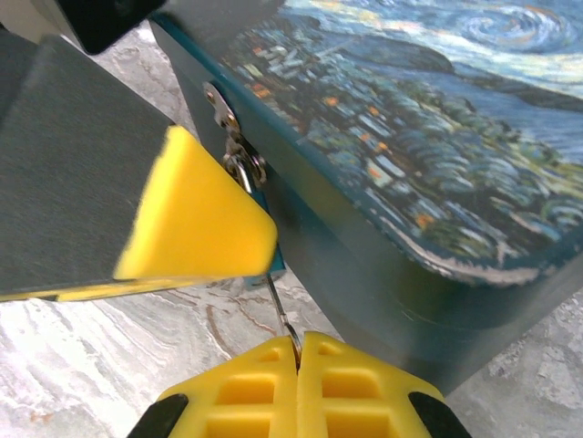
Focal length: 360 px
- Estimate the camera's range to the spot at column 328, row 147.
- ~7.8 cm.
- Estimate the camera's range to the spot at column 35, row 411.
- ~16.4 cm.
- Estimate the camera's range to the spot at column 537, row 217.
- ~6.1 cm.
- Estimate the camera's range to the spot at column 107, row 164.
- ~7.2 cm.
